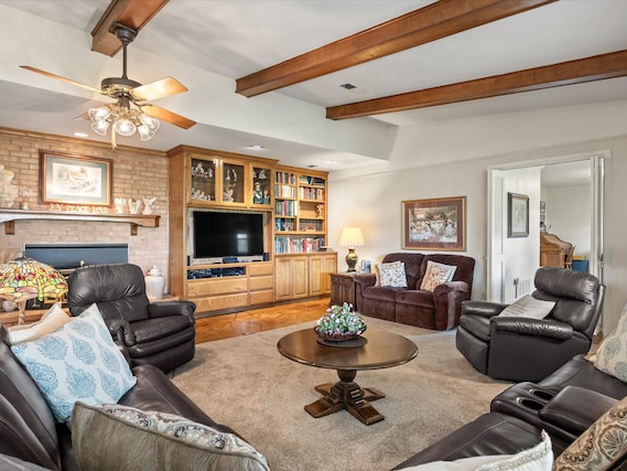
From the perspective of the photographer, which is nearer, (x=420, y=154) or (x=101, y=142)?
(x=101, y=142)

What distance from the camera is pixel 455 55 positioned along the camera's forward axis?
349 cm

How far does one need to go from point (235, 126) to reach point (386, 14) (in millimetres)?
2127

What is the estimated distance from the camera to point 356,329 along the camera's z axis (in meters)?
2.69

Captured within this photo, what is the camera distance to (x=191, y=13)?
2.91 meters

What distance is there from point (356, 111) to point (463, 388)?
3556 mm

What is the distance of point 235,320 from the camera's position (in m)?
5.36

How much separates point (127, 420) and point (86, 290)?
9.91 feet

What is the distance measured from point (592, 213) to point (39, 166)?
6.60 meters

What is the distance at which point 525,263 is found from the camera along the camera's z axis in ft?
19.9

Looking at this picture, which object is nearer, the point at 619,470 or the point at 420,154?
the point at 619,470

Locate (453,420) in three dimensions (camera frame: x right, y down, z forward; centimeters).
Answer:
(93, 123, 251)

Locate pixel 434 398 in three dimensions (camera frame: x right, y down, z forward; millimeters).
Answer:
(911, 1227, 2832)

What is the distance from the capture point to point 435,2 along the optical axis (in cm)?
272

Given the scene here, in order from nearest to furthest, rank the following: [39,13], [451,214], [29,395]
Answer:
[29,395]
[39,13]
[451,214]

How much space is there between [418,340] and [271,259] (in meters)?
2.87

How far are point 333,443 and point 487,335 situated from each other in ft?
5.66

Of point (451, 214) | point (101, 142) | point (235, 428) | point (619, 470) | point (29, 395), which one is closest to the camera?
point (619, 470)

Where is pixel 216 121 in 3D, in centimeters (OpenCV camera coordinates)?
(-110, -128, 419)

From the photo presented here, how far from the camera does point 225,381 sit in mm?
3146

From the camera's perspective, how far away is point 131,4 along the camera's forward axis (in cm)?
255

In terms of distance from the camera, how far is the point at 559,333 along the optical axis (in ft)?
9.63

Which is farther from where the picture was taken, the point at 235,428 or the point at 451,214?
the point at 451,214
